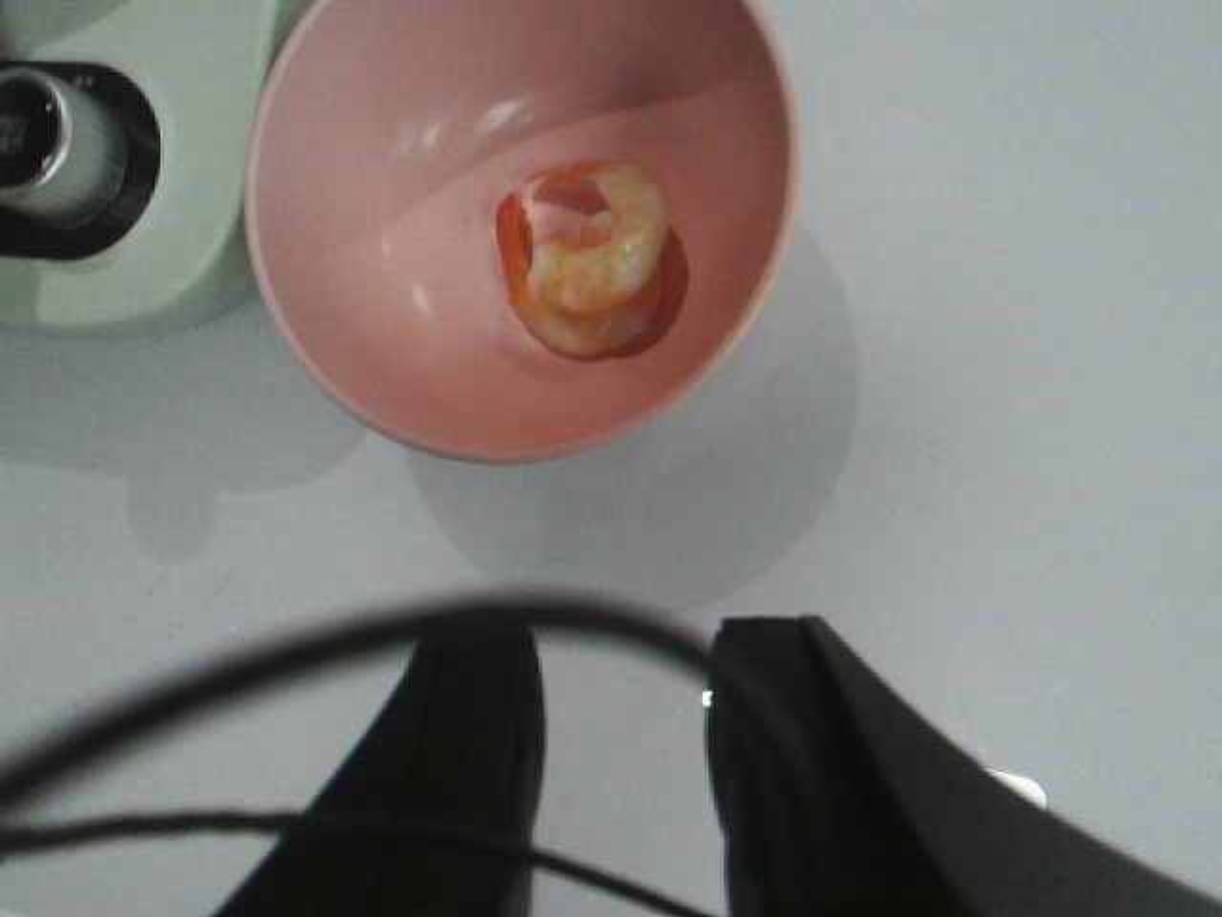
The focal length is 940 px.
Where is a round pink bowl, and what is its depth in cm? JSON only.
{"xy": [409, 113], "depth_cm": 26.3}
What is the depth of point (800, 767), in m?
0.09
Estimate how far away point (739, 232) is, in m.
0.24
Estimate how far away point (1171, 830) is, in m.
0.24
